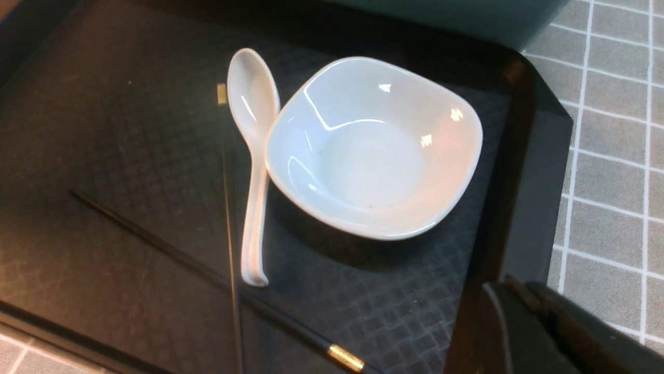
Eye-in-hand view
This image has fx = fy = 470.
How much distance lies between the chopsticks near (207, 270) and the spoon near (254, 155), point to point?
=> Just about 9.2 cm.
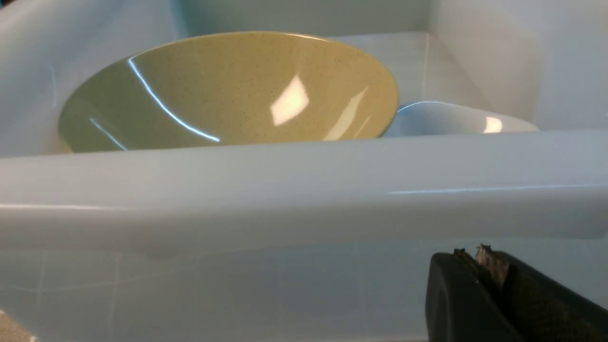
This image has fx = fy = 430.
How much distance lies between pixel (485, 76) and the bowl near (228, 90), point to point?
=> Just about 26.9 cm.
